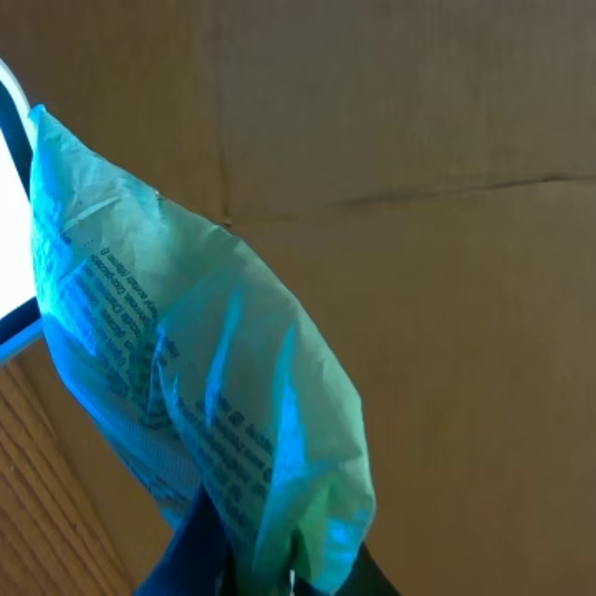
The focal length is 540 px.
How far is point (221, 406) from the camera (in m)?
0.07
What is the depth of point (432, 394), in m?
0.25
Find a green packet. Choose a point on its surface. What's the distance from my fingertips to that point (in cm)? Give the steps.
Where the fingertips would meet: pixel (265, 492), depth ≈ 9.5 cm
Green packet: pixel (196, 363), depth ≈ 7.7 cm
Ahead = object depth − fingertip depth = 7.7 − 9.5 = -1.8 cm
Right of the fingertips ≈ -1.0 cm
Down from the fingertips ≈ -2.5 cm
Total distance = √(ahead² + right² + down²) = √((-1.8)² + (-1.0)² + (-2.5)²) = 3.2 cm
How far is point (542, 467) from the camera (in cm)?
26.5
